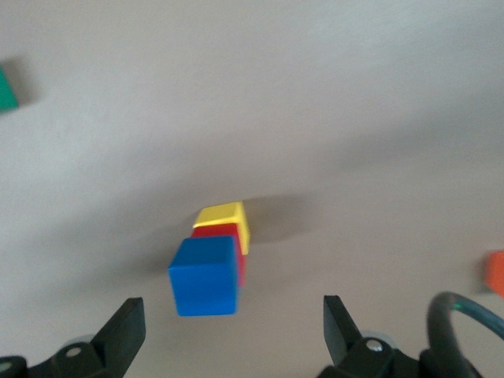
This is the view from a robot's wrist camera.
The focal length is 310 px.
Does the hand's line of travel pass the blue block located at (201, 269) at a distance of 0.02 m or less? (yes/no)
Answer: No.
The red block located at (230, 228), relative to the gripper: left side or right side? Reply in plain English.
Answer: Compared with the jaws, the red block located at (230, 228) is off to the left.
Is the yellow cube located on the left relative to the gripper in this image? (yes/no)
Answer: Yes.
